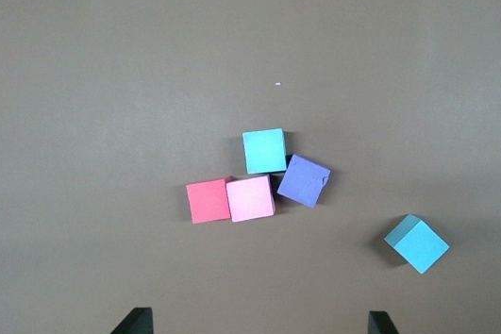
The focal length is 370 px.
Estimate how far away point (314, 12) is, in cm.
57.3
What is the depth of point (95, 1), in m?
0.584
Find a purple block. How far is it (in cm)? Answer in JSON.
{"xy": [305, 178], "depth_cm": 54.4}
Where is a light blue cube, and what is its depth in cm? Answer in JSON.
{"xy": [411, 239], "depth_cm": 54.8}
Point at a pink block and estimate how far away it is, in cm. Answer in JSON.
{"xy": [250, 197], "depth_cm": 54.9}
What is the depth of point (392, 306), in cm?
61.8
